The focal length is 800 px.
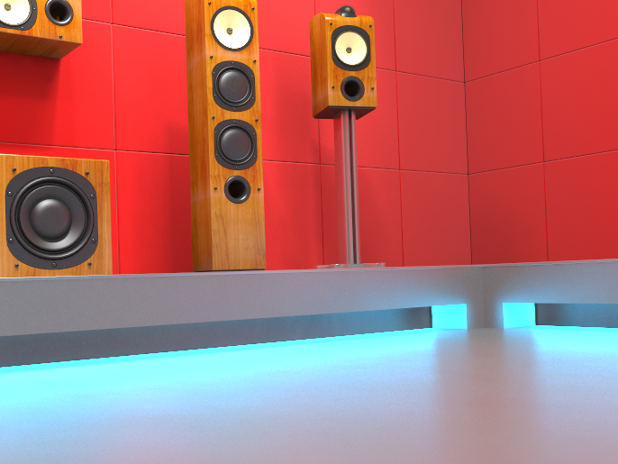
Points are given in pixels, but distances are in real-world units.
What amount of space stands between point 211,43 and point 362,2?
4.42ft

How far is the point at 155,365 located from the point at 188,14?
1436 mm

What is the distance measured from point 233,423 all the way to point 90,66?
87.2 inches

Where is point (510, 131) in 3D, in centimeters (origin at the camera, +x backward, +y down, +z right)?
(-410, -51, 103)

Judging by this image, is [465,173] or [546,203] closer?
[546,203]

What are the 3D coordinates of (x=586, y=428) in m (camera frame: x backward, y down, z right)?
(-1.12, 0.28, 0.39)

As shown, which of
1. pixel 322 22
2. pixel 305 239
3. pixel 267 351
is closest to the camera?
pixel 267 351

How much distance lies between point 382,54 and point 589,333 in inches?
74.5

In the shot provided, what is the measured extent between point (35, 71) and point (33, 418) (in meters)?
1.94

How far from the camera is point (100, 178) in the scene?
2.47 meters

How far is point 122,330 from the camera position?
8.20 feet

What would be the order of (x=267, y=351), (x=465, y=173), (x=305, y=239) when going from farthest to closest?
(x=465, y=173), (x=305, y=239), (x=267, y=351)

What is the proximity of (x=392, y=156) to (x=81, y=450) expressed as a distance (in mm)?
3088

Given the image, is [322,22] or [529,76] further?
[529,76]

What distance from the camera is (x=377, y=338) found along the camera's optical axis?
2.84 m

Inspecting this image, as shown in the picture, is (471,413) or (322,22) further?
(322,22)

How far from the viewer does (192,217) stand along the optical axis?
2997 mm

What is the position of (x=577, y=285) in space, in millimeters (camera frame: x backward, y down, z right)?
(-2827, 189, 956)

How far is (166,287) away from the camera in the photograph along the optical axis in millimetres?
2381

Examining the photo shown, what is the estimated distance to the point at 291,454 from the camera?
1.02 metres

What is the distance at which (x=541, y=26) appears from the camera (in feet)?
12.9

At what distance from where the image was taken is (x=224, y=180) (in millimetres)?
2836

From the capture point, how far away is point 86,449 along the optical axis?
3.61 ft
